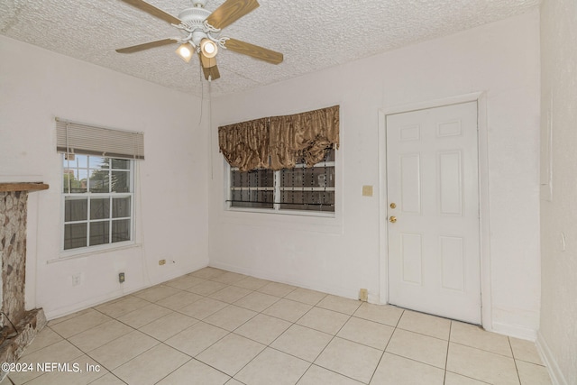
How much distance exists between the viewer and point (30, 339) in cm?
239

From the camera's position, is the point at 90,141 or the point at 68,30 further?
the point at 90,141

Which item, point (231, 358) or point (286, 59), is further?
point (286, 59)

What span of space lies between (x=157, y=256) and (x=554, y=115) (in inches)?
178

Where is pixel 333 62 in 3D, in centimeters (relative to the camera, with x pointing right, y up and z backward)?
(54, 158, -323)

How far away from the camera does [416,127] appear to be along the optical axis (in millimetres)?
2877

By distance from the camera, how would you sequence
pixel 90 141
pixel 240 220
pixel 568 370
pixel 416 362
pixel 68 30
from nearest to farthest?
pixel 568 370 < pixel 416 362 < pixel 68 30 < pixel 90 141 < pixel 240 220

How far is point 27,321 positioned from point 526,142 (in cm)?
476

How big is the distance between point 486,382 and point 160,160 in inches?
166

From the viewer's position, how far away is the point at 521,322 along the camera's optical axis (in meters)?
2.34

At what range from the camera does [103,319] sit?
9.25 ft

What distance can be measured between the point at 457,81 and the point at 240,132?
283 centimetres

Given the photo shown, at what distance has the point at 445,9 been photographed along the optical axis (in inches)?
89.4

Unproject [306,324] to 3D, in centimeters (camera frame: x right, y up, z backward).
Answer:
(19, -132, -267)

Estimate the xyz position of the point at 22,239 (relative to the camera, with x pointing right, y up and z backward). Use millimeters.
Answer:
(-2613, -460, -2604)

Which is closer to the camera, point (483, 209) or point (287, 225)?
point (483, 209)

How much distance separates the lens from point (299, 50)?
291 cm

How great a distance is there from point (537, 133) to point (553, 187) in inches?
23.6

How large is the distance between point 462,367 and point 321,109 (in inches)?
113

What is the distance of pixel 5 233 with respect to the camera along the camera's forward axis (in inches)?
95.2

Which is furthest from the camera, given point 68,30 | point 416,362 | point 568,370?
point 68,30

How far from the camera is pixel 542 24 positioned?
221 cm

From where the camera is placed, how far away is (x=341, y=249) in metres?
3.31
